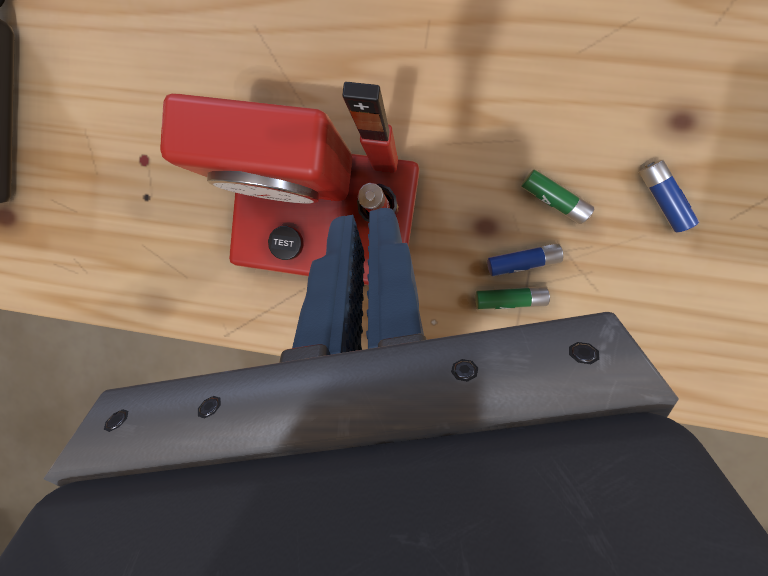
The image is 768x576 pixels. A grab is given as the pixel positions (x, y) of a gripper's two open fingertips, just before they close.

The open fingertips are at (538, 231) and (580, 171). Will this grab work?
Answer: Yes

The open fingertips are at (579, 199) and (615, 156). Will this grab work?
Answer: No

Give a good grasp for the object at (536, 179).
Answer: [[538, 220], [569, 176]]

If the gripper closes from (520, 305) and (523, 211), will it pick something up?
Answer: No

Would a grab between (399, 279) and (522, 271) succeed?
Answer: No

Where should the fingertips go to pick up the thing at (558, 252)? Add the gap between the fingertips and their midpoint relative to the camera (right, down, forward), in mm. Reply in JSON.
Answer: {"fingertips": [[474, 264], [570, 253]], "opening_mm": 68, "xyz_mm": [100, -21, 249]}

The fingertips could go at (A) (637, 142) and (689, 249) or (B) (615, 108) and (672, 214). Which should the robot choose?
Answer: A

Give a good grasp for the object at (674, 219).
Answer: [[638, 211], [687, 182]]

